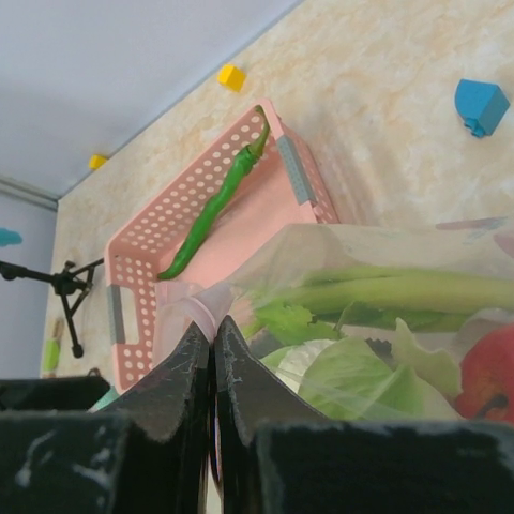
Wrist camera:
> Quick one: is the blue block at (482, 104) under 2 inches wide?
yes
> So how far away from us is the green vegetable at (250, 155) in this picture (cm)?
Roughly 48.7 centimetres.
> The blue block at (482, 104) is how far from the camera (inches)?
It's roughly 13.9 inches from the lens.
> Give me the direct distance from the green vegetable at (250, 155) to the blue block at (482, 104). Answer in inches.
It comes to 8.6 inches.
